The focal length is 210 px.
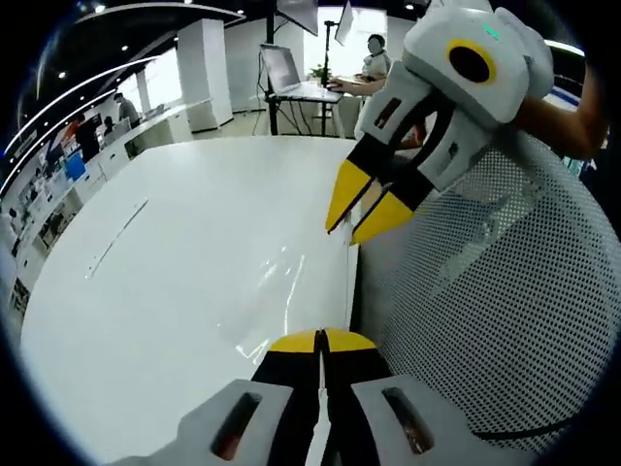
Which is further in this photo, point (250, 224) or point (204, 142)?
point (204, 142)

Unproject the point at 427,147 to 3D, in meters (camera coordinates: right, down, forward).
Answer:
(0.079, -0.062, 0.123)

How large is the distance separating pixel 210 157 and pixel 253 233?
1.478 feet

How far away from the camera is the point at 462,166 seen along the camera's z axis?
4.42 inches

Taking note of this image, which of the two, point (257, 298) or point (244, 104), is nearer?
point (257, 298)

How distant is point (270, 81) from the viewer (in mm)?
614

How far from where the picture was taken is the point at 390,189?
0.447 ft

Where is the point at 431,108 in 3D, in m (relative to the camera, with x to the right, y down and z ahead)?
(0.085, -0.093, 0.115)

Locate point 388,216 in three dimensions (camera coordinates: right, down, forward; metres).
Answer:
(0.052, -0.013, 0.141)

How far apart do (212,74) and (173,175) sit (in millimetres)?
4110

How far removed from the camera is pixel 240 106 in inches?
160.37

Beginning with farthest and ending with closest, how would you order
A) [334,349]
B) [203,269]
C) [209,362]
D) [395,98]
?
[203,269] > [209,362] > [395,98] > [334,349]

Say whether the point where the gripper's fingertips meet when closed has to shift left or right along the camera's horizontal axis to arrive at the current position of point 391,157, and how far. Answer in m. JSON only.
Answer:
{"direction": "right", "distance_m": 0.056}

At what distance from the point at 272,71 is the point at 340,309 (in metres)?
0.84

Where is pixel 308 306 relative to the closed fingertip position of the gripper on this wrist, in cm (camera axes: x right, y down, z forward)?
(-0.9, 4.8, 14.4)

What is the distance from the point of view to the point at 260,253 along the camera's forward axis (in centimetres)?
33.1

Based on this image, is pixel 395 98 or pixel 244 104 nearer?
pixel 395 98

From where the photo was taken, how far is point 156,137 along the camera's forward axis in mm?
2277

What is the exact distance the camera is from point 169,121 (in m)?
2.16

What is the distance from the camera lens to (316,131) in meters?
2.78

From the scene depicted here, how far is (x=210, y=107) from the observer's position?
3.18 metres

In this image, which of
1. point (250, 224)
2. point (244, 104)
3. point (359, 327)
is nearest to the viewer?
point (359, 327)

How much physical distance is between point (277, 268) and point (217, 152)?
1.842ft

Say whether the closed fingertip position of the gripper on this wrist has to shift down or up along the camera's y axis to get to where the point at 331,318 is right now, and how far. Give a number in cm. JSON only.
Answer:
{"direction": "down", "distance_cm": 6.1}

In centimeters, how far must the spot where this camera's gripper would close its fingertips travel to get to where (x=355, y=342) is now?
3.9

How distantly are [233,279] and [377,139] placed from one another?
27.5 centimetres

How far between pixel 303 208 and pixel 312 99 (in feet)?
1.67
